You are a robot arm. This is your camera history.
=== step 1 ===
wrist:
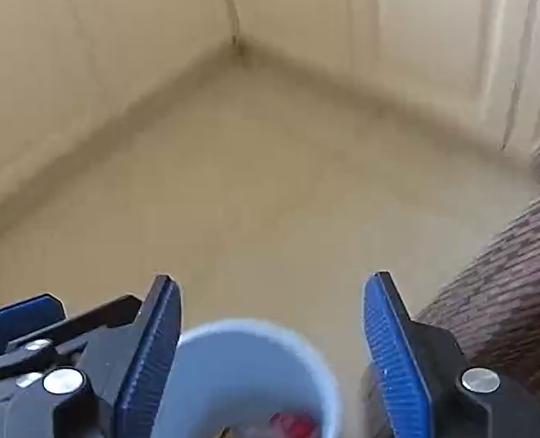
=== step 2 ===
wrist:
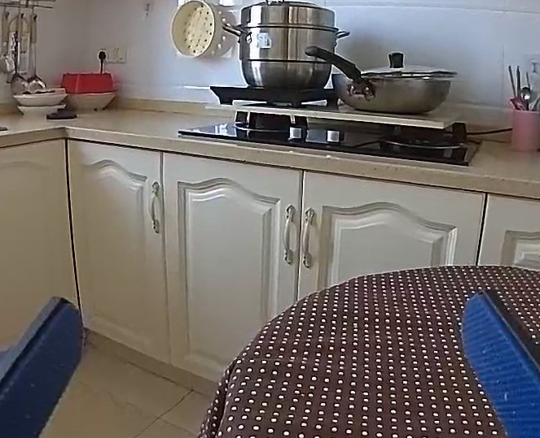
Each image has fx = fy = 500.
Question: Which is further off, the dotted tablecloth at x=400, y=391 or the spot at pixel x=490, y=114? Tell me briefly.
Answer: The spot at pixel x=490, y=114, I'd say.

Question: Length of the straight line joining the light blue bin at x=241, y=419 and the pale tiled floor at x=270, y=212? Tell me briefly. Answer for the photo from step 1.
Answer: Roughly 46.0 cm in a straight line.

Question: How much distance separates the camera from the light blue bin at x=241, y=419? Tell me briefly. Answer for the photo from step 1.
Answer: The light blue bin at x=241, y=419 sits about 75.9 cm away.

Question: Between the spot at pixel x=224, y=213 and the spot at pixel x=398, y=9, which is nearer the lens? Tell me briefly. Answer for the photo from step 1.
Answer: The spot at pixel x=398, y=9 is closer to the camera.

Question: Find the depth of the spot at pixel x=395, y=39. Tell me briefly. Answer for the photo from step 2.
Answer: Depth: 147.7 cm.

